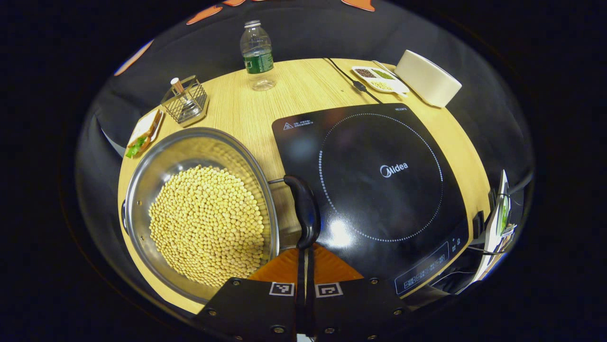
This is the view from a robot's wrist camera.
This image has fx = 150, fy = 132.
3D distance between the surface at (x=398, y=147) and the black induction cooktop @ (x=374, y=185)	7.6 centimeters
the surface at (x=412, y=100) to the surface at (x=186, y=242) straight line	61.1 centimeters
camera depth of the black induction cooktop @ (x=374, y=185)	15.9 centimeters
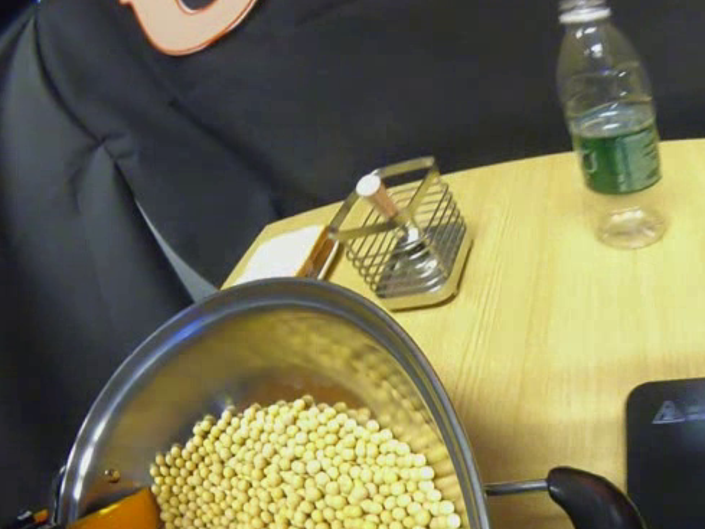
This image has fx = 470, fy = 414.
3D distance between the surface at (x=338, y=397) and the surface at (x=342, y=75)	45.8 centimeters
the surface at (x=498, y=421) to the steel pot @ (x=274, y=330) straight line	13.2 centimeters
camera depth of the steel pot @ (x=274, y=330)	22.0 centimeters
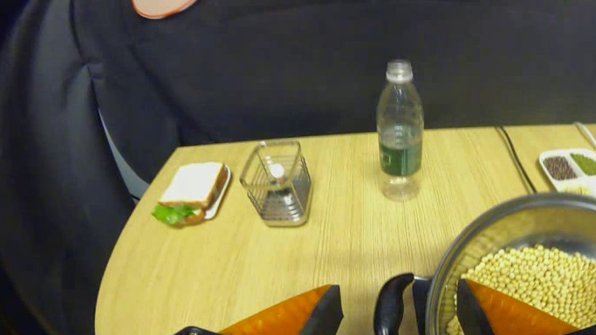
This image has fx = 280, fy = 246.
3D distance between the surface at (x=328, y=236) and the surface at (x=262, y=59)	42.2 centimeters
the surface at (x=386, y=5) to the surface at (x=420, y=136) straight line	30.3 centimeters
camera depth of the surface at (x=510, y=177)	35.4 centimeters
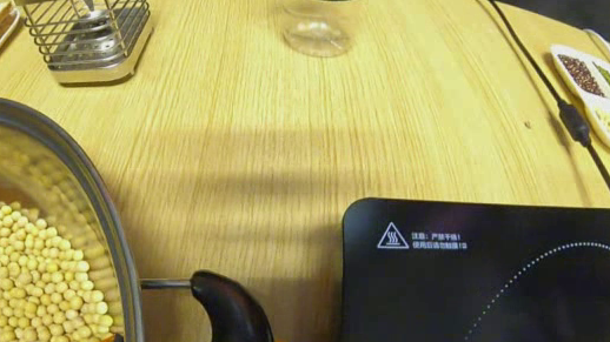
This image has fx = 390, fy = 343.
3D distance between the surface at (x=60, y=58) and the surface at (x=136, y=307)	28.4 centimeters
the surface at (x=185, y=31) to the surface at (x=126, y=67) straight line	8.3 centimeters
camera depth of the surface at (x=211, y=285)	12.3 centimeters
